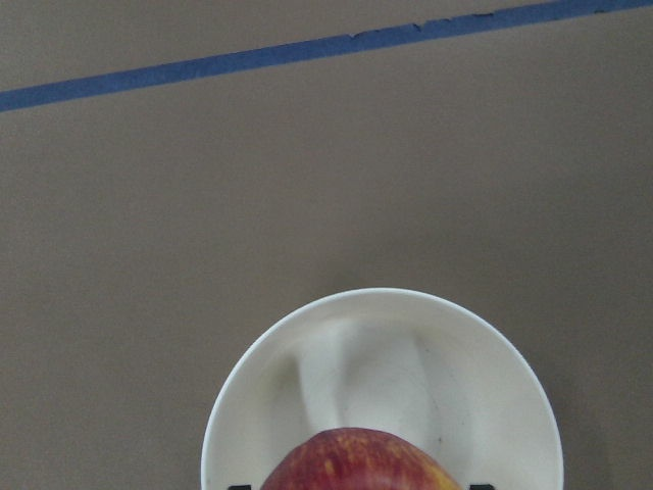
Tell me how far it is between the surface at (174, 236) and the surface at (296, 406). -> 92 mm
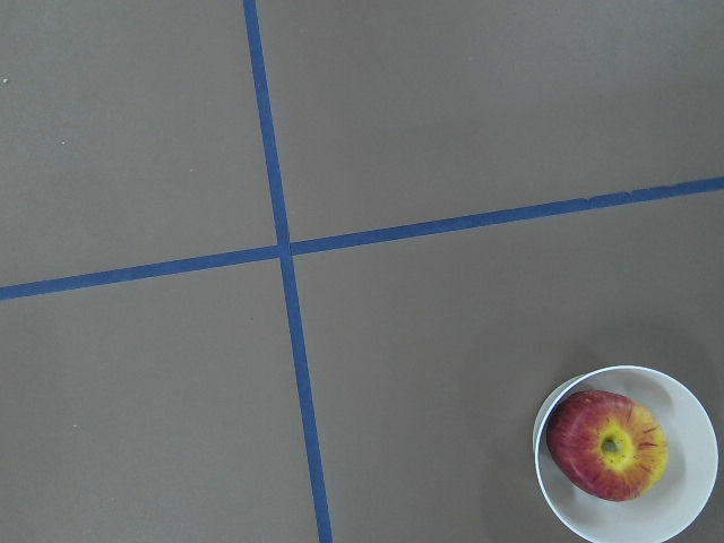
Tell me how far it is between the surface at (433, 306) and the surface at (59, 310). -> 288 mm
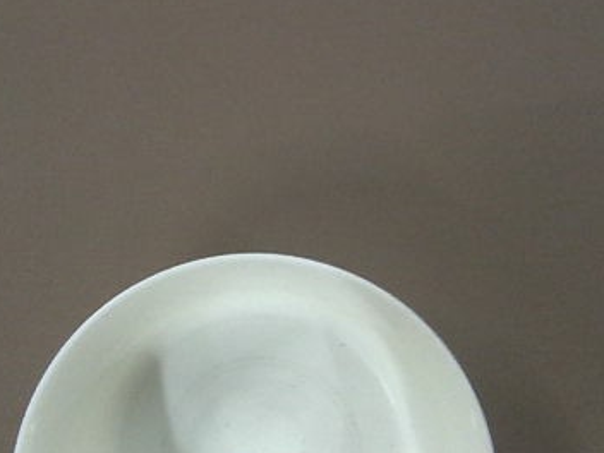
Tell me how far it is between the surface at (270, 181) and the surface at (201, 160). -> 23 mm
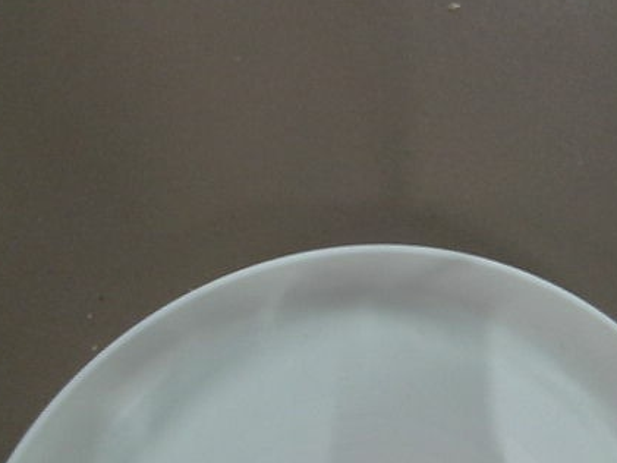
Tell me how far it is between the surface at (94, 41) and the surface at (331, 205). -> 73 mm
